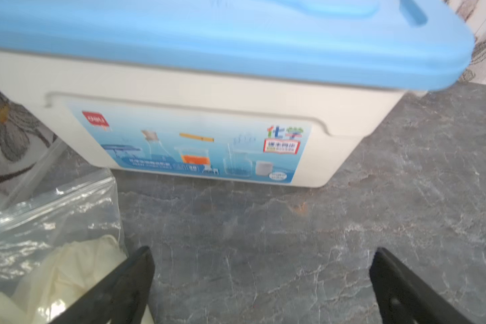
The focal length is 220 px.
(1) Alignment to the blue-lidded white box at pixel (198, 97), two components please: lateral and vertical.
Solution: 3.8 centimetres to the left, then 4.3 centimetres up
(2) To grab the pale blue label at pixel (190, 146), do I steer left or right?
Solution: left
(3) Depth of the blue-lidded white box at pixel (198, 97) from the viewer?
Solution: approx. 14.1 centimetres
